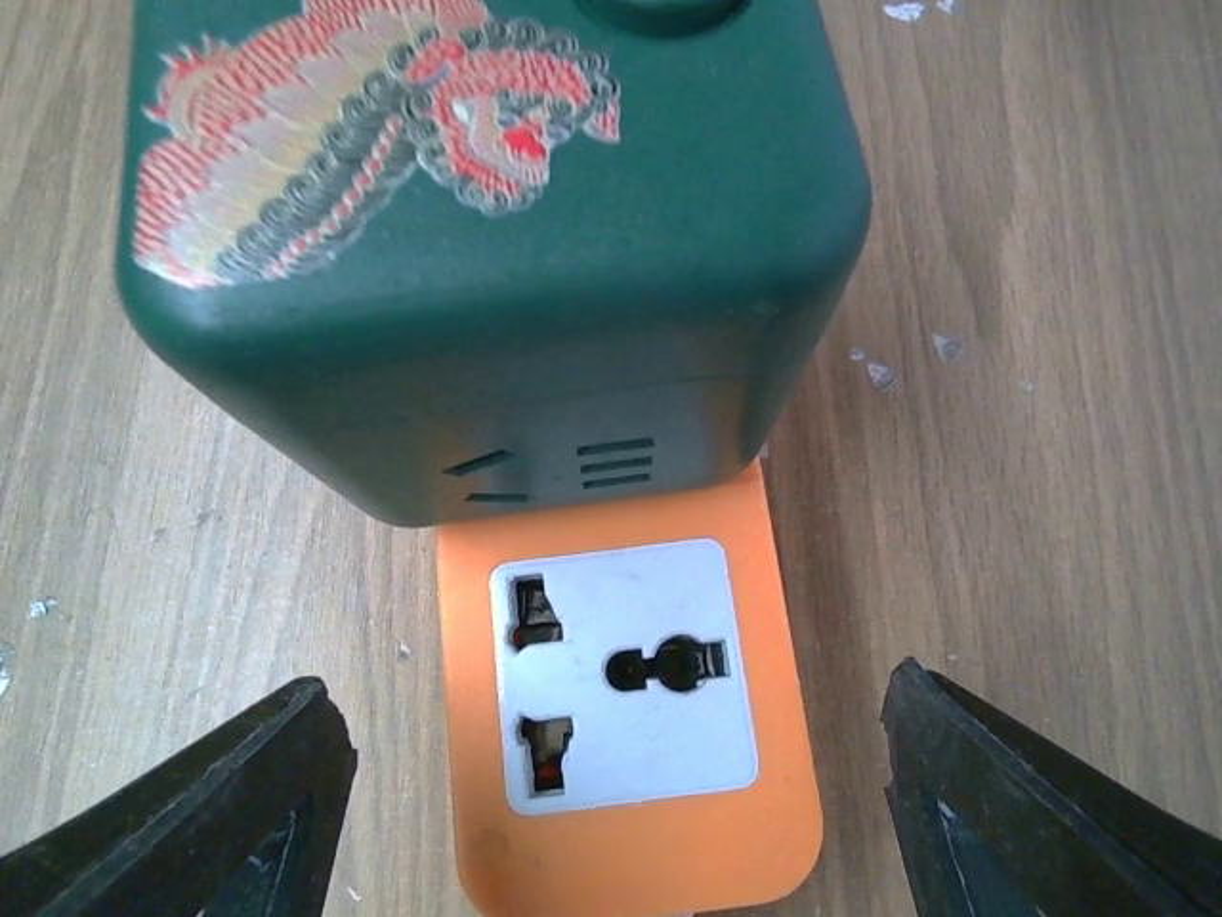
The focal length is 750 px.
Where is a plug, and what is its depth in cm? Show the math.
Location: (480, 251)
Opposite edges: (117, 263), (854, 263)
Size in pixels = 854 − 117 = 737 px
Actual size ≈ 5.2 cm
Depth = focal length × actual size ÷ size in pixels = 750 × 5.2 ÷ 737 = 5.3 cm
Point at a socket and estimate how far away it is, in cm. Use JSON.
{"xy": [631, 849], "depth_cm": 9.4}
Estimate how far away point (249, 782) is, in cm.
7.3
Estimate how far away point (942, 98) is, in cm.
16.5
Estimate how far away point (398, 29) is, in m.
0.056
